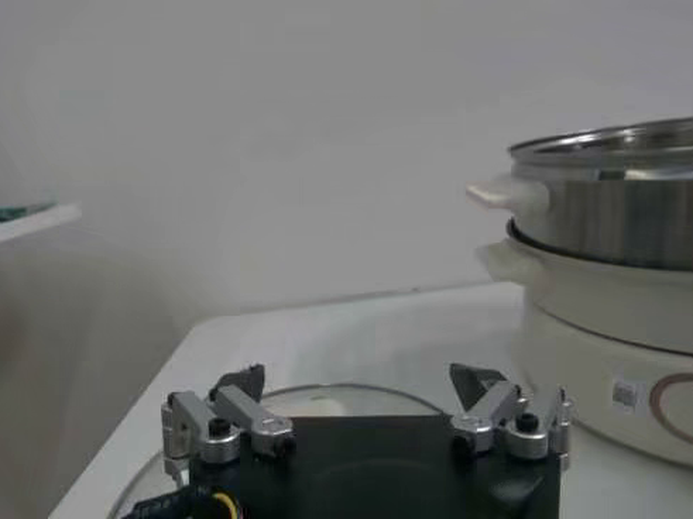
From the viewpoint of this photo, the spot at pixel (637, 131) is 19.4 inches away.
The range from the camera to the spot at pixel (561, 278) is 14.0 inches.
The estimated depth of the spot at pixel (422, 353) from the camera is 20.9 inches.
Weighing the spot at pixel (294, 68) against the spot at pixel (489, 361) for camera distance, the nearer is the spot at pixel (489, 361).
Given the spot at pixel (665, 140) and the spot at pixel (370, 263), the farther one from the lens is the spot at pixel (370, 263).
